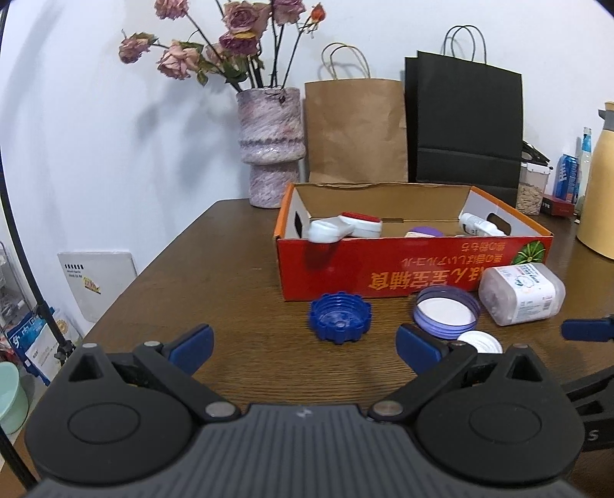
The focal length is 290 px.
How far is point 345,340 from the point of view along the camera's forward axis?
0.226m

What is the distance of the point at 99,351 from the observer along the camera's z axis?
75 mm

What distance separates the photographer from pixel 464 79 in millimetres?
416

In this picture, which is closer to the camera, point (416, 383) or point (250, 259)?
point (416, 383)

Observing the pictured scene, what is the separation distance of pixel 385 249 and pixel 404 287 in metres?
0.053

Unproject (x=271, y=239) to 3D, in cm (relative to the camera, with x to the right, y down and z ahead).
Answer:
(-5.1, -2.5, 43.3)

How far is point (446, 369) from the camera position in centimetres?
7.6

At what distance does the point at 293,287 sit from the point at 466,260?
0.179 meters

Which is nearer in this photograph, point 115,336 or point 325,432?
point 325,432

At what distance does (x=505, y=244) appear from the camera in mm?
251

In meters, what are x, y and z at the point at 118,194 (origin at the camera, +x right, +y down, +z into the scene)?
(-0.543, -0.180, 0.692)

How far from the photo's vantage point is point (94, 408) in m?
0.047

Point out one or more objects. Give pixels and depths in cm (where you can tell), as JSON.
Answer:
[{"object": "brown paper bag", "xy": [354, 130], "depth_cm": 52.6}, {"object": "black paper bag", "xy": [466, 118], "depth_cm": 44.9}, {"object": "blue ridged cap", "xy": [340, 321], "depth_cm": 24.0}, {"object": "yellow jug", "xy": [598, 184]}, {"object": "red cardboard box", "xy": [383, 268], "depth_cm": 26.5}, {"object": "clear cotton-swab box", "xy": [522, 294]}]

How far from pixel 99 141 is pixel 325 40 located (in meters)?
0.665

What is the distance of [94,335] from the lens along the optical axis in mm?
236

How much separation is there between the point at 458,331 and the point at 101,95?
93.8cm

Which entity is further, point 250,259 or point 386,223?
point 386,223

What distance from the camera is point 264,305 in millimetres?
286
